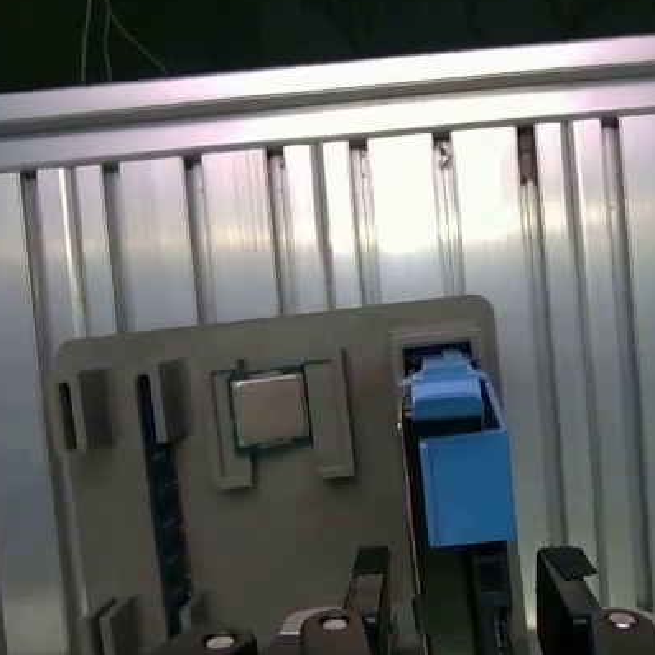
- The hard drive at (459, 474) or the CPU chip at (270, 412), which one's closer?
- The hard drive
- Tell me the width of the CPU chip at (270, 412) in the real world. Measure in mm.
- 33 mm
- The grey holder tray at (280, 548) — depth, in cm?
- 30.6 cm
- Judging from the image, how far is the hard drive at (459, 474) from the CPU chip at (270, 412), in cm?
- 16.2 cm
